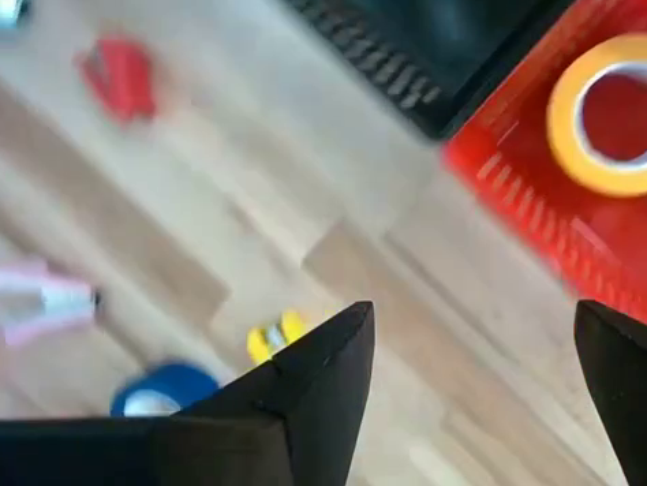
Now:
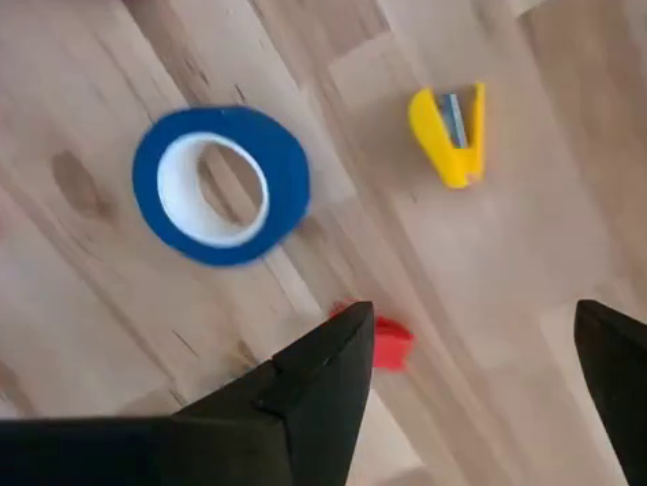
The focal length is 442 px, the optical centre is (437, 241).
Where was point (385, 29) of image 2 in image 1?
[231, 294]
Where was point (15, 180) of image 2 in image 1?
hidden
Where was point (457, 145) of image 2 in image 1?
hidden
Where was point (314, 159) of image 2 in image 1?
[222, 381]
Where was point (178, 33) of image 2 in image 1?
[124, 328]
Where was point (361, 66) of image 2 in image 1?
[226, 319]
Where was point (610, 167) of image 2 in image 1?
[408, 339]
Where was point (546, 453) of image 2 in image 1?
out of view
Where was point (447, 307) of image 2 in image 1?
hidden
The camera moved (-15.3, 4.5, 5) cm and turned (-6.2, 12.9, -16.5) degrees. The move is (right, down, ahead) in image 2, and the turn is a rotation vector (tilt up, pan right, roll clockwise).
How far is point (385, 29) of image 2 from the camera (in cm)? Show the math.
Same point in image 1: (231, 294)
Lens distortion: small
Without the rotation = (231, 294) rotated by (6.2, -12.9, 16.5) degrees = (94, 165)
Parallax in x = 94 - 385 = -291 px
Pixels from centre = 94 - 437 = -343 px
Depth = (focal length * move right - pixels from centre * move ahead) / parallax = (442 * (-15.3) - (-343) * 5) / (-291) = (-6762.6 - (-1715)) / (-291) = -5047.6 / (-291) = 17.3 cm
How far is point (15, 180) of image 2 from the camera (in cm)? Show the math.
Same point in image 1: hidden, so can't triangulate
Estimated depth: about 19.6 cm
